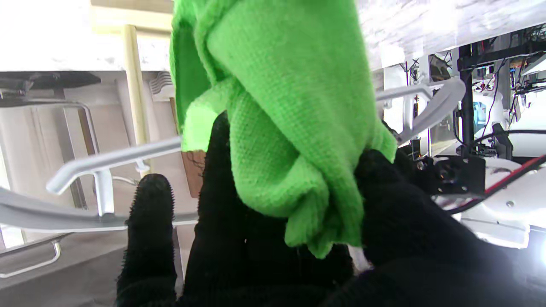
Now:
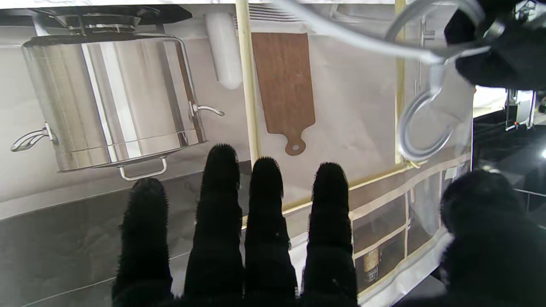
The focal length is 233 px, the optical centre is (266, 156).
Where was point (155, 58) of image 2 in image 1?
[50, 125]
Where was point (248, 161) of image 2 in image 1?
hidden
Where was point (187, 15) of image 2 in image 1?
[93, 80]
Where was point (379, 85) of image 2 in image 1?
hidden
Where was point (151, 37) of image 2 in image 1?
[47, 103]
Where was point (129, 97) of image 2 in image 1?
[10, 171]
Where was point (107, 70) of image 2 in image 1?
out of view
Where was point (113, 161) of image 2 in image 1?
out of view
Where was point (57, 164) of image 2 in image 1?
out of view
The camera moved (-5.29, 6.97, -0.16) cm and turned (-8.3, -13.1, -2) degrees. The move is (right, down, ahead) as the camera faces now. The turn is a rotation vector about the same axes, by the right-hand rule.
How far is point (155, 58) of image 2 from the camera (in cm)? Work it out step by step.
In image 1: (50, 125)
Lens distortion: small
With the camera's turn undone = (50, 125) rotated by (8.3, 13.1, 2) degrees = (130, 92)
Disparity in y = 92 - 58 = 34 px
Pixels from centre = 92 - 156 = -64 px
Depth = (focal length * move down - pixels from centre * move ahead) / disparity = (233 * 6.97 - (-64) * (-0.16)) / 34 = (1624.01 - 10.24) / 34 = 1613.77 / 34 = 47.5 cm
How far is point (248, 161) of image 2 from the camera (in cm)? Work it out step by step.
In image 1: hidden, so can't triangulate
Depth: about 56.1 cm
